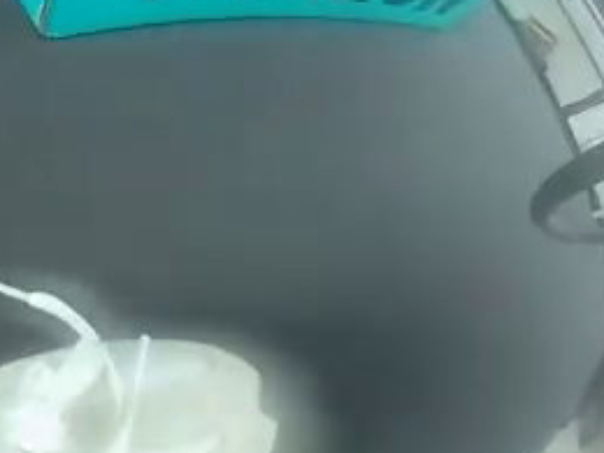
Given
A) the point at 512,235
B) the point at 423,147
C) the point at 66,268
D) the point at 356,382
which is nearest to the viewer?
the point at 66,268

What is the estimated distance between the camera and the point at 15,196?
18.8 cm

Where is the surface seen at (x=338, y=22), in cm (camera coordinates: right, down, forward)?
(3.9, -15.7, 36.0)

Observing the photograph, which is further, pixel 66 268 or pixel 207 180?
pixel 207 180

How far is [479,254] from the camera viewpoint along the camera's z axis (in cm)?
37.6

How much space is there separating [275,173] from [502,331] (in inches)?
9.13

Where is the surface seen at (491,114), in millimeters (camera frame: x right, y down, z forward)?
(198, -118, 465)

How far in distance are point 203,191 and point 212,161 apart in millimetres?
19

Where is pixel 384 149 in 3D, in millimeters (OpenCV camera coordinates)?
(59, -54, 337)

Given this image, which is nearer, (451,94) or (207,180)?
(207,180)

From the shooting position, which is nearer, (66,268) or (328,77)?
(66,268)

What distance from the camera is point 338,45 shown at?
348 millimetres

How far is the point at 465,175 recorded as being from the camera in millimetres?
395

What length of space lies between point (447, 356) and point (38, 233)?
0.869 feet

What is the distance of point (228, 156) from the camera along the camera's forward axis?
0.259 m

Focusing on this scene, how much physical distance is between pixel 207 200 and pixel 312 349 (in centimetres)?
9.3

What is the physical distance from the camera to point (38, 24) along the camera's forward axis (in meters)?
0.212

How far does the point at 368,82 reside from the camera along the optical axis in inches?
13.91

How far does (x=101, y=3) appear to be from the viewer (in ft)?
0.718

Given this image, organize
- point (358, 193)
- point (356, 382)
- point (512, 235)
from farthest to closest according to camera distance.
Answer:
point (512, 235)
point (358, 193)
point (356, 382)

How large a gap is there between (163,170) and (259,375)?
0.360ft

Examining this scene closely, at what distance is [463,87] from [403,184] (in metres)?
0.178

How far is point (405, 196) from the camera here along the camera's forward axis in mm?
336
